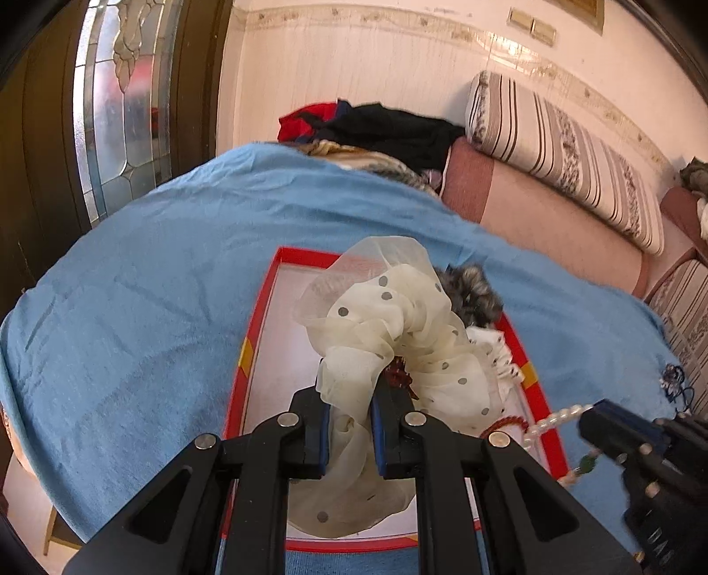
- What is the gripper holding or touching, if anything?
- A cream scrunchie with dark dots
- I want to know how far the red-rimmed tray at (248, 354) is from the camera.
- Around 18.9 centimetres.
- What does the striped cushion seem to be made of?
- Woven fabric
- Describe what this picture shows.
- A gripper is over a red-rimmed white tray of scrunchies and bead bracelets on a surface covered with blue cloth, with a cushioned seat and a pile of clothes behind it.
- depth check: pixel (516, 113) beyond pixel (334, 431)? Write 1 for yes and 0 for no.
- 1
